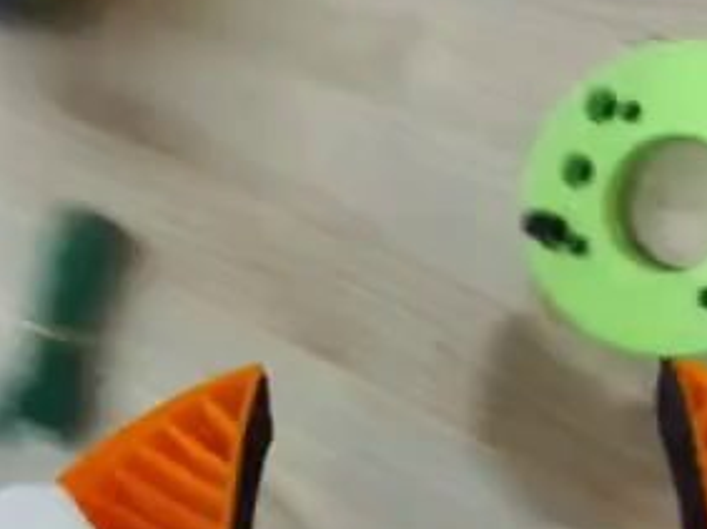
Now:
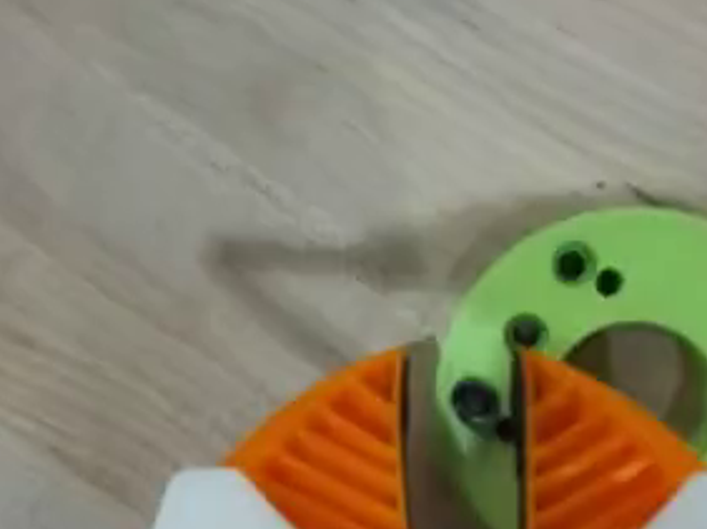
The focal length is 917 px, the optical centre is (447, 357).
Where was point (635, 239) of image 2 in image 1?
[647, 73]
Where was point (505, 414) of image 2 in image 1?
[578, 239]
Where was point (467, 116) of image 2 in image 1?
[522, 22]
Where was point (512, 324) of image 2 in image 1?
[565, 163]
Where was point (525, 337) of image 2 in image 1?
[576, 173]
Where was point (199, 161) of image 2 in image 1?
[350, 116]
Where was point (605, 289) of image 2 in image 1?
[629, 117]
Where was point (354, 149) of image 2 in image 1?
[448, 73]
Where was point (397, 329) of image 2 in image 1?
[503, 198]
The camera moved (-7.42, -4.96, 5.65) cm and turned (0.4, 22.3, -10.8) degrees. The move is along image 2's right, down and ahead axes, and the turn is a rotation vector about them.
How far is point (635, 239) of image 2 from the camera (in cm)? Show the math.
Match in image 1: (647, 73)
Lens distortion: small
With the camera's turn undone = (647, 73) rotated by (-0.4, -22.3, 10.8) degrees = (336, 93)
Disparity in x = 336 - 635 = -299 px
Pixels from centre = 336 - 447 = -111 px
Depth = (focal length · move right - pixels from centre · move ahead) / disparity = (917 · (-7.42) - (-111) · 5.65) / (-299) = (-6804.14 - (-627.15)) / (-299) = -6176.99 / (-299) = 20.7 cm
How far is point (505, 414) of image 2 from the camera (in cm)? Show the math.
Match in image 1: (578, 239)
Lens distortion: small
With the camera's turn undone = (578, 239) rotated by (-0.4, -22.3, 10.8) degrees = (238, 236)
Disparity in x = 238 - 505 = -267 px
Pixels from centre = 238 - 447 = -209 px
Depth = (focal length · move right - pixels from centre · move ahead) / disparity = (917 · (-7.42) - (-209) · 5.65) / (-267) = (-6804.14 - (-1180.85)) / (-267) = -5623.29 / (-267) = 21.1 cm
